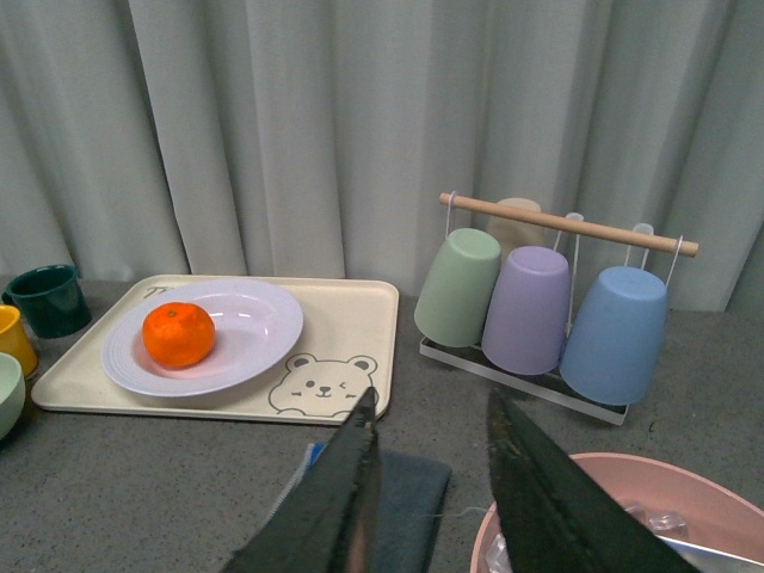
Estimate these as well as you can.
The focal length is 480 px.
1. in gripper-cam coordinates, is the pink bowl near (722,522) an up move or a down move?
down
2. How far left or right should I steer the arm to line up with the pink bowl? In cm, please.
20.0 cm to the right
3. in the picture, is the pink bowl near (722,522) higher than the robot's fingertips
no
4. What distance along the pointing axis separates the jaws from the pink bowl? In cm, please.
10.5 cm
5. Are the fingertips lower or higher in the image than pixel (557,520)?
higher
